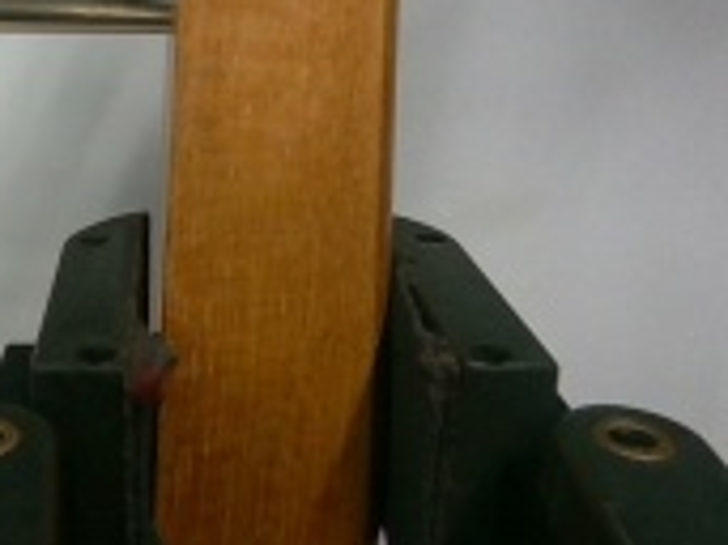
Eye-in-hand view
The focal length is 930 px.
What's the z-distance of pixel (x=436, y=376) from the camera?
Close to 79 mm.
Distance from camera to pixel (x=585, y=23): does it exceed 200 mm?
Yes
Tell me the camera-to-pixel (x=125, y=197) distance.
It's roughly 275 mm from the lens.
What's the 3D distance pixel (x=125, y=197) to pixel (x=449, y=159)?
It's about 97 mm.
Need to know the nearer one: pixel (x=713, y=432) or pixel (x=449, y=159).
Pixel (x=713, y=432) is the nearer one.
